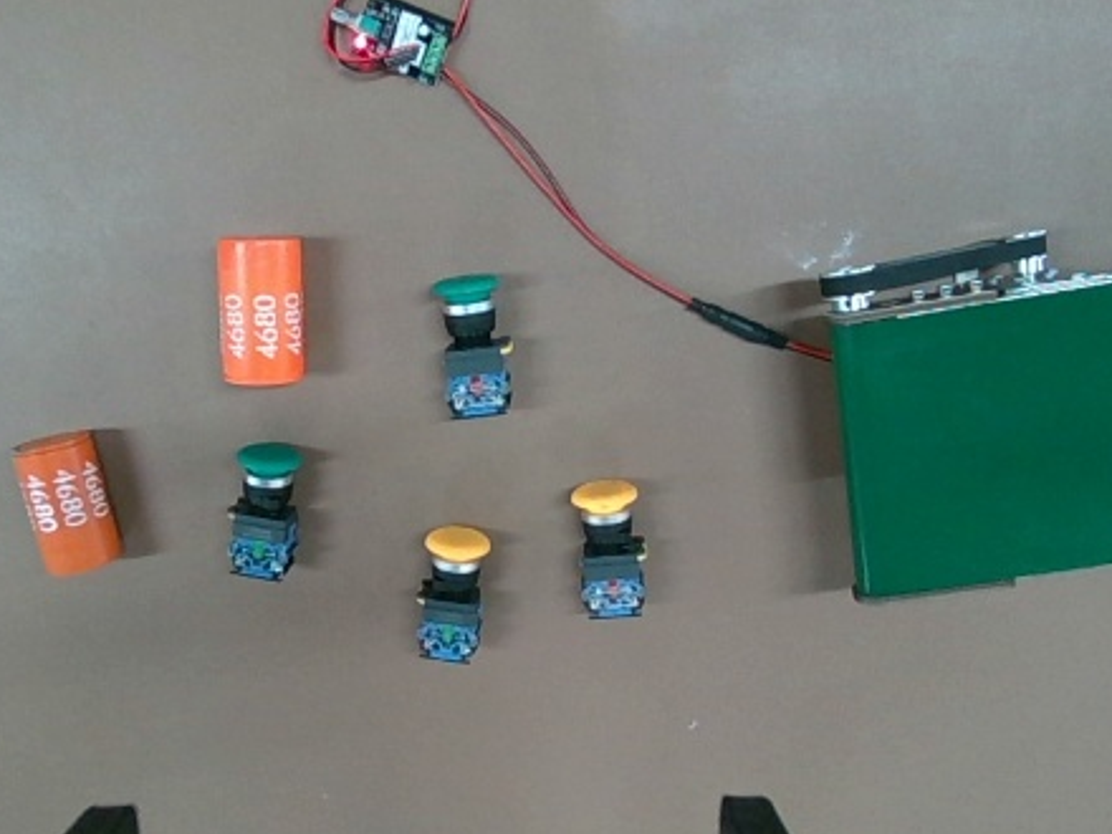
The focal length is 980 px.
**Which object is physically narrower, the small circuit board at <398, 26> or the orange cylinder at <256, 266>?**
small circuit board

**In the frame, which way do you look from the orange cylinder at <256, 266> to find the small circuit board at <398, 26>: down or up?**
up

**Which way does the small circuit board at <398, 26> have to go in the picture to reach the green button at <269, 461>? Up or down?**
down

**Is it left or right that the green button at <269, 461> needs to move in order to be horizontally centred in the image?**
right

